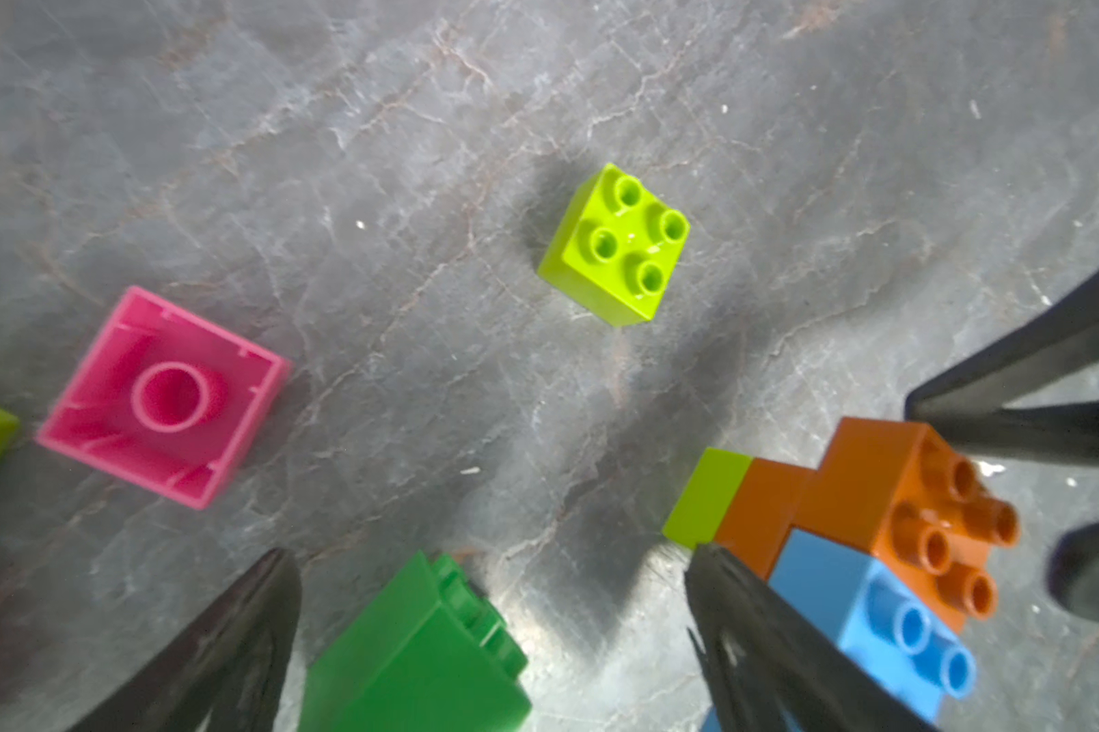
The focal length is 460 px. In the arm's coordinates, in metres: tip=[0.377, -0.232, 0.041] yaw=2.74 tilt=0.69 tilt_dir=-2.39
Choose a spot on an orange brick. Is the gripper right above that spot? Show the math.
Orange brick: pixel (891, 502)
Where the gripper would land: (451, 537)
Offset right in the image: about 0.082 m
Offset up in the image: about 0.014 m
Image right, in the arm's axes = (cos(yaw), sin(yaw)) = (cos(2.74), sin(2.74)) = (-0.920, 0.391)
Image up, in the arm's axes = (-sin(yaw), cos(yaw)) = (-0.391, -0.920)
Move = offset right * image right + offset up * image up = 0.082 * (-0.920, 0.391) + 0.014 * (-0.391, -0.920) = (-0.081, 0.019) m
Goal = tip + move = (0.377, -0.232) + (-0.081, 0.019) = (0.296, -0.213) m
Distance to move = sqrt((-0.081)^2 + 0.019^2) = 0.083 m
Lined up (within 0.02 m)? 0.083 >= 0.02, so no
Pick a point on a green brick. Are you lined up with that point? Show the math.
Green brick: pixel (422, 649)
Where the gripper would land: (451, 537)
Offset right in the image: about -0.013 m
Offset up in the image: about -0.012 m
Image right, in the arm's axes = (cos(yaw), sin(yaw)) = (cos(2.74), sin(2.74)) = (-0.920, 0.391)
Image up, in the arm's axes = (-sin(yaw), cos(yaw)) = (-0.391, -0.920)
Move = offset right * image right + offset up * image up = -0.013 * (-0.920, 0.391) + (-0.012) * (-0.391, -0.920) = (0.017, 0.006) m
Goal = tip + move = (0.377, -0.232) + (0.017, 0.006) = (0.394, -0.226) m
Distance to move = sqrt(0.017^2 + 0.006^2) = 0.018 m
Lined up (within 0.02 m)? 0.018 < 0.02, so yes
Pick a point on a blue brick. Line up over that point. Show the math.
Blue brick: pixel (868, 608)
Where the gripper would land: (451, 537)
Offset right in the image: about 0.071 m
Offset up in the image: about -0.004 m
Image right, in the arm's axes = (cos(yaw), sin(yaw)) = (cos(2.74), sin(2.74)) = (-0.920, 0.391)
Image up, in the arm's axes = (-sin(yaw), cos(yaw)) = (-0.391, -0.920)
Move = offset right * image right + offset up * image up = 0.071 * (-0.920, 0.391) + (-0.004) * (-0.391, -0.920) = (-0.064, 0.031) m
Goal = tip + move = (0.377, -0.232) + (-0.064, 0.031) = (0.313, -0.201) m
Distance to move = sqrt((-0.064)^2 + 0.031^2) = 0.071 m
Already lined up (within 0.02 m)? 0.071 >= 0.02, so no
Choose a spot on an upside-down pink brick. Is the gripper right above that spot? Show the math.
Upside-down pink brick: pixel (165, 395)
Where the gripper would land: (451, 537)
Offset right in the image: about -0.067 m
Offset up in the image: about 0.036 m
Image right, in the arm's axes = (cos(yaw), sin(yaw)) = (cos(2.74), sin(2.74)) = (-0.920, 0.391)
Image up, in the arm's axes = (-sin(yaw), cos(yaw)) = (-0.391, -0.920)
Move = offset right * image right + offset up * image up = -0.067 * (-0.920, 0.391) + 0.036 * (-0.391, -0.920) = (0.048, -0.059) m
Goal = tip + move = (0.377, -0.232) + (0.048, -0.059) = (0.425, -0.291) m
Distance to move = sqrt(0.048^2 + (-0.059)^2) = 0.076 m
Lined up (within 0.02 m)? 0.076 >= 0.02, so no
